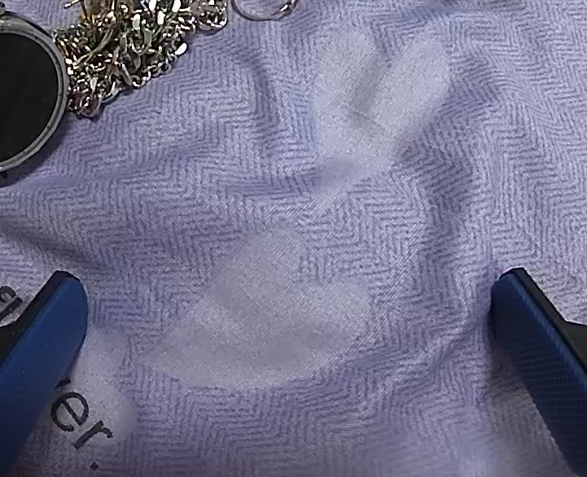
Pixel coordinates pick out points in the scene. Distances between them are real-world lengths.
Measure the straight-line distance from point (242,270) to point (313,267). I'd say 16 mm.
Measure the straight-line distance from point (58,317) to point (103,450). I'd say 33 mm.
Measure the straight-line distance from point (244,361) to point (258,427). I'd say 15 mm.
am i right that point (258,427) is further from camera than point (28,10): No.
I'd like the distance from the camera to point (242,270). It's 110 mm away.
